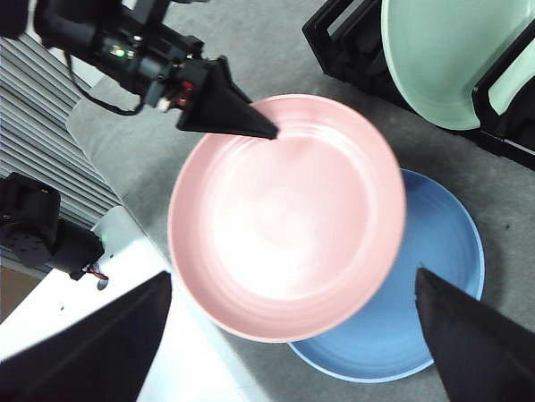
- the green plate at (456, 45) forward separation from the gripper tips along the approach axis (mm): 293
- lateral gap from the gripper to the green plate at (456, 45) (mm): right 151
- Cam-frame TCP up/down to face the green plate at (456, 45): up
